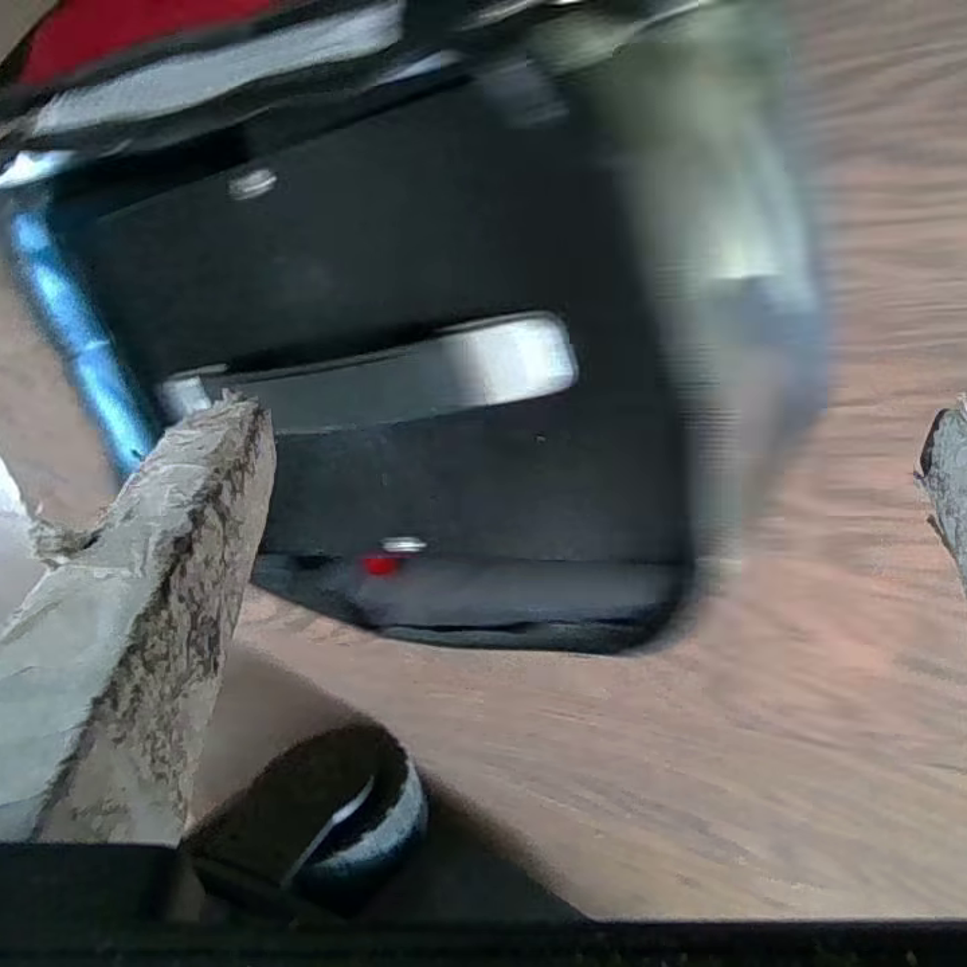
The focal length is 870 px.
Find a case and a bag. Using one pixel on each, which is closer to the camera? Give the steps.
Case: at (419, 242), depth ≈ 28.7 cm
Bag: at (742, 270), depth ≈ 38.8 cm
Compare the depths: 28.7 < 38.8
Closer: case
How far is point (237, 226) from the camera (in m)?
0.32
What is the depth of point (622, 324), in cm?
26.5
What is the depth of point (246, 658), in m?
0.76
